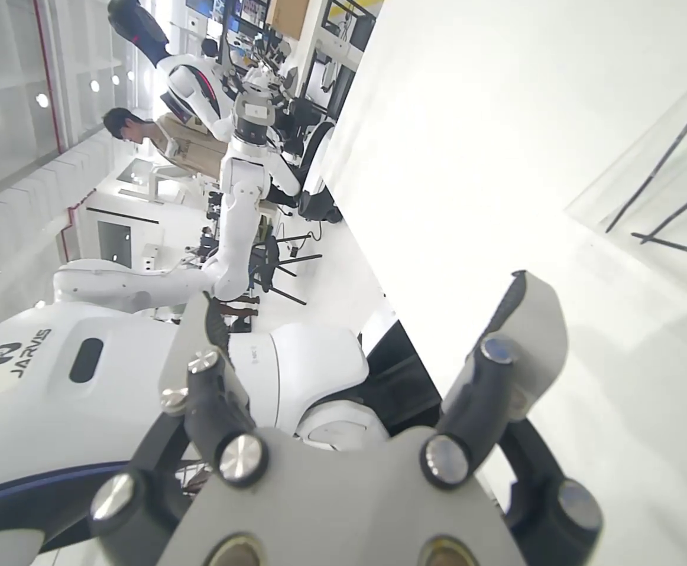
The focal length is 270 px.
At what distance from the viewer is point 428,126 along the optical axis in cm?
35.8

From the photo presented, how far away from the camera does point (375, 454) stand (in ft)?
0.193

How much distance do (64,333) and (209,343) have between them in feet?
1.502

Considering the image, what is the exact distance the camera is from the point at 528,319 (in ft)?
0.259

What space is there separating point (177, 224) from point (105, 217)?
0.971 metres

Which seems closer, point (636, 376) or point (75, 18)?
point (636, 376)

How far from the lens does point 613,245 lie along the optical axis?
6.51 inches

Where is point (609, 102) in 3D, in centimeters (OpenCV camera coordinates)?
(20.0, -13.6, 17.4)

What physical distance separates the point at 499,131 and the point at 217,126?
4.278 feet

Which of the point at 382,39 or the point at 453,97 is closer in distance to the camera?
the point at 453,97

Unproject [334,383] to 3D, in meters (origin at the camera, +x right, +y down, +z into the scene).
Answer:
(-0.013, 0.193, 0.523)

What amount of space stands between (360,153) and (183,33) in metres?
5.147

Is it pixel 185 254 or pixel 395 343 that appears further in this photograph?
pixel 185 254

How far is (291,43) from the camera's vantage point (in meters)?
1.639

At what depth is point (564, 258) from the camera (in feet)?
0.629

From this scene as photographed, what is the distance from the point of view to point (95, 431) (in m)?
0.364

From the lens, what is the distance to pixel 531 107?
8.93 inches
